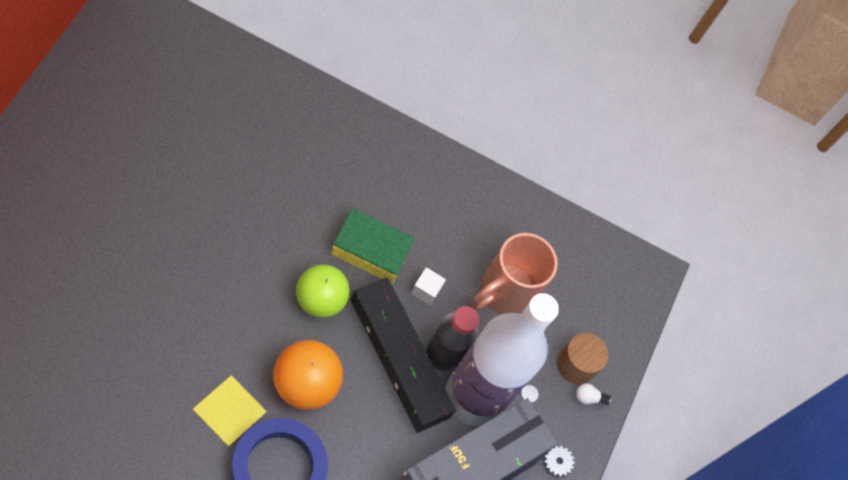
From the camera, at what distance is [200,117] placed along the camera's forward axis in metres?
1.706

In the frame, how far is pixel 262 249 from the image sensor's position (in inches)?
64.86

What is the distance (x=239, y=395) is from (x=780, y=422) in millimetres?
889

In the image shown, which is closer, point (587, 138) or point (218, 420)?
point (218, 420)

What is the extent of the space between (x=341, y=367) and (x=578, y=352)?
0.973 feet

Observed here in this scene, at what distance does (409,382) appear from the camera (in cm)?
157.7

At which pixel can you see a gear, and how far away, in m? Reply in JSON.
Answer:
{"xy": [563, 460], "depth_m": 1.600}

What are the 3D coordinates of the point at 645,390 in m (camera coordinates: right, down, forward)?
(0.443, 0.301, 2.647)

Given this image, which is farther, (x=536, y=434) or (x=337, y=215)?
(x=337, y=215)

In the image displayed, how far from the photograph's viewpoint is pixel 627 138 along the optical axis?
2887 mm

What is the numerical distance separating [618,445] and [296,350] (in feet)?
3.977

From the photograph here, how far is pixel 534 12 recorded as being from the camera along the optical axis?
9.762 ft

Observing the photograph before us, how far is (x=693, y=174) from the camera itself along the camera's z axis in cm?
288.3

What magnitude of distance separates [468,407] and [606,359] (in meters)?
0.192

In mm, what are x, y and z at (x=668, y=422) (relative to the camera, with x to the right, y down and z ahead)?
(486, 363, 2629)

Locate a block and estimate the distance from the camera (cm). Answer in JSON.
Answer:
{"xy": [428, 286], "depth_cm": 164.2}

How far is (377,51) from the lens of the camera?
2.847 meters

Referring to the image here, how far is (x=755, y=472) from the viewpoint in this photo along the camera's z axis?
6.582 ft

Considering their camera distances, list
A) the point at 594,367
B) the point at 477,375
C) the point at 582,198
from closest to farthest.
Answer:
the point at 477,375 < the point at 594,367 < the point at 582,198
